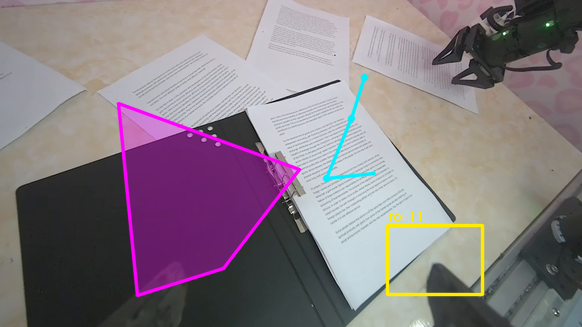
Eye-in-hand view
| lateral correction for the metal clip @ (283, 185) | Left |
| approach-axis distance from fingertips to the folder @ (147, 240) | 5.7 inches |
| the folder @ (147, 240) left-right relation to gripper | Left |
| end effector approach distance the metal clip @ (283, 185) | 8.9 inches |
